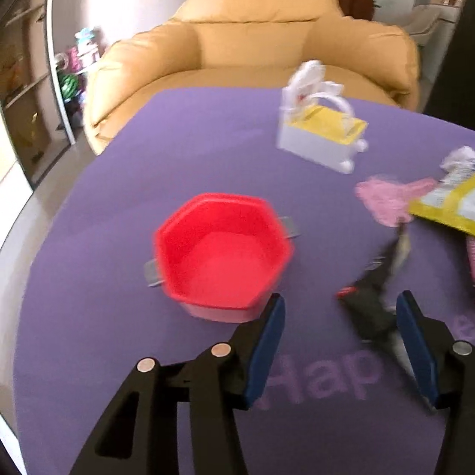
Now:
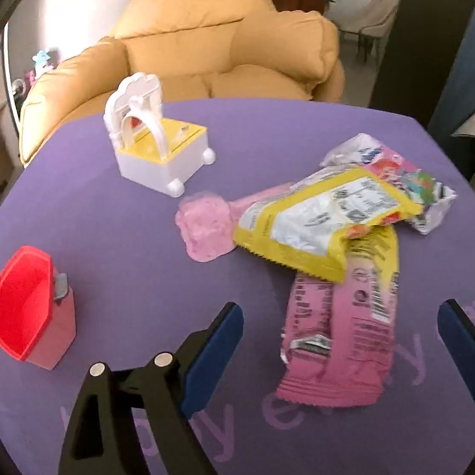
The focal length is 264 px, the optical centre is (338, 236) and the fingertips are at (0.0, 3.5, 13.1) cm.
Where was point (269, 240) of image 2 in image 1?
[455, 216]
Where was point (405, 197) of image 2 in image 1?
out of view
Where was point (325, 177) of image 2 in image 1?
[463, 177]
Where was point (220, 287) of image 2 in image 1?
[412, 248]
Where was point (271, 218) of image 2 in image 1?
[457, 201]
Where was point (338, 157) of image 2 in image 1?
[457, 163]
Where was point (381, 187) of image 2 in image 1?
out of view
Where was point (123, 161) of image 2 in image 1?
[290, 134]
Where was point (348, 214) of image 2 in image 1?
out of view
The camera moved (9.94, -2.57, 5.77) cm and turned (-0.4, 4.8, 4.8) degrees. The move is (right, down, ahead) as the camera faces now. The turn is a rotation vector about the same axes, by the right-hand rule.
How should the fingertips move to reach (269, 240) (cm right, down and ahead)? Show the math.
In image 1: (455, 216)
Lens distortion: too large to triangulate
Depth by eye ~ 12.3 cm
Right of the camera = (x - centre x) * depth / focal length = (269 - 338) * 12.3 / 264 = -3.2 cm
Down from the camera = (y - centre y) * depth / focal length = (240 - 236) * 12.3 / 264 = 0.2 cm
Offset = (right, down, depth) - fingertips = (-3.2, 0.2, 12.3) - (0.0, 3.5, 13.1) = (-3.2, -3.3, -0.8) cm
Between the fingers? no
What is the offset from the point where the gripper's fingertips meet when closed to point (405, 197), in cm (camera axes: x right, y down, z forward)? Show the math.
In image 1: out of view, so can't triangulate
Depth by eye ~ 18.8 cm
Right of the camera ~ 4.9 cm
Down from the camera ~ -2.9 cm
Offset = (right, down, depth) - fingertips = (4.9, -2.9, 18.8) - (0.0, 3.5, 13.1) = (4.9, -6.4, 5.7) cm
Between the fingers? no
